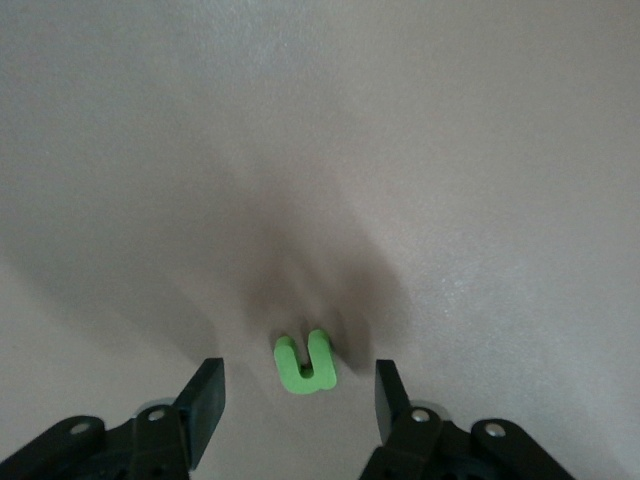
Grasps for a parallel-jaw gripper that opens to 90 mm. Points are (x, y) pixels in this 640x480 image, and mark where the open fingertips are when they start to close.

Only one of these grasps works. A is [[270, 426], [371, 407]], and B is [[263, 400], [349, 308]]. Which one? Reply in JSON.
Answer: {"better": "B", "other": "misses"}

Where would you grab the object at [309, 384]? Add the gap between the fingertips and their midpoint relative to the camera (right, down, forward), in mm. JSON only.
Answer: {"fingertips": [[254, 368], [359, 348]], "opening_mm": 45, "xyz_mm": [-7, 48, 164]}

